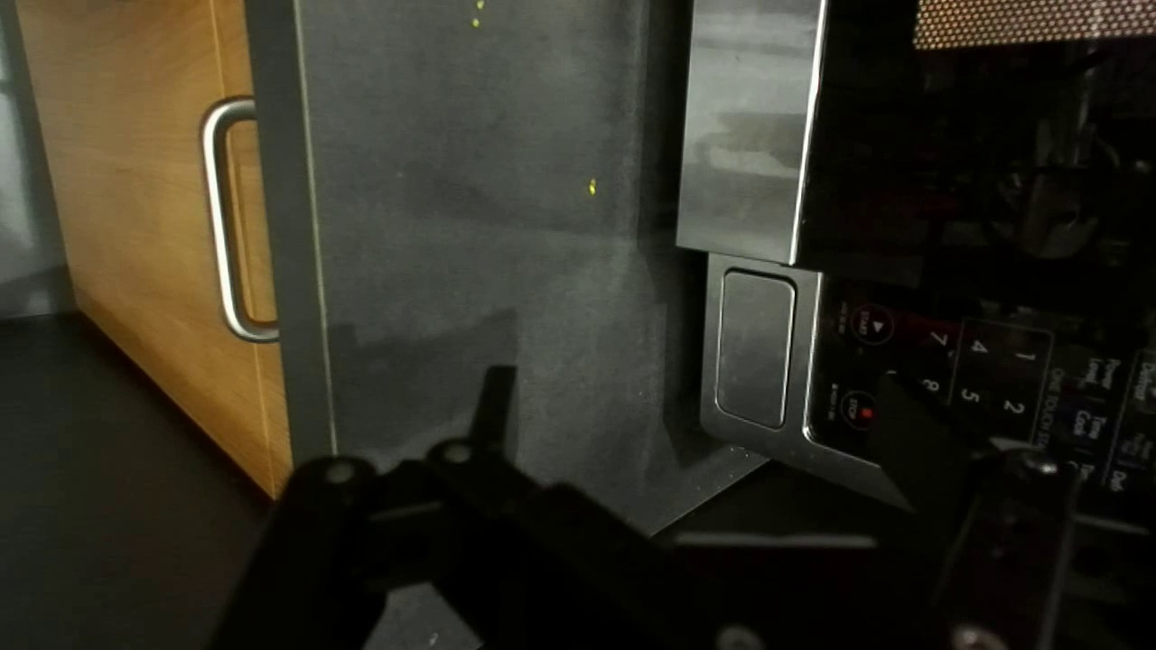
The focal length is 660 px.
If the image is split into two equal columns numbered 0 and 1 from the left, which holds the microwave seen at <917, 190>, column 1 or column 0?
column 1
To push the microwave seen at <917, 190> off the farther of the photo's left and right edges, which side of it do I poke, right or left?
right
